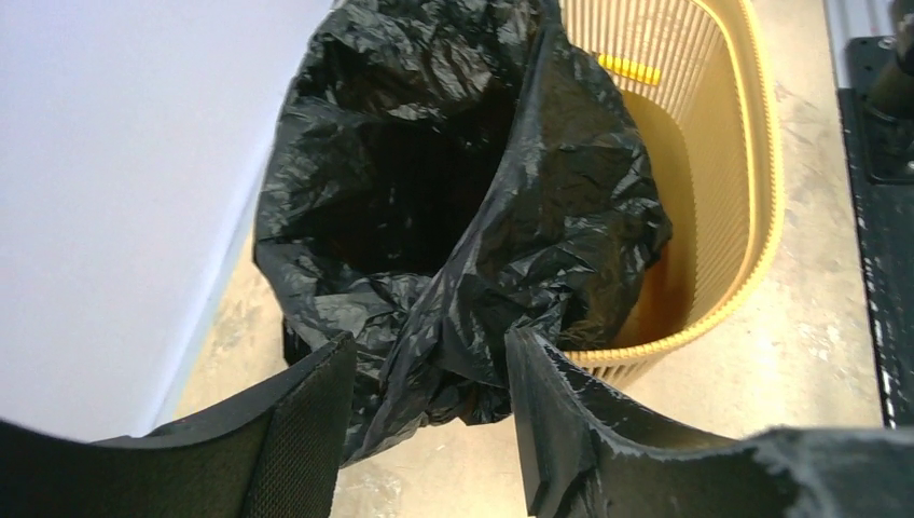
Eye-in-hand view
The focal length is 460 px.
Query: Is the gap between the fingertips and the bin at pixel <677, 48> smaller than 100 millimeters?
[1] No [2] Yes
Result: [1] No
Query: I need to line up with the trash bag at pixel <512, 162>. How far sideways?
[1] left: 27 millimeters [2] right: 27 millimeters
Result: [2] right: 27 millimeters
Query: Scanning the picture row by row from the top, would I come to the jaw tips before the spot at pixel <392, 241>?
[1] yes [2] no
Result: [2] no
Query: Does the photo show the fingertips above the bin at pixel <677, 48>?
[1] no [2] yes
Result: [1] no
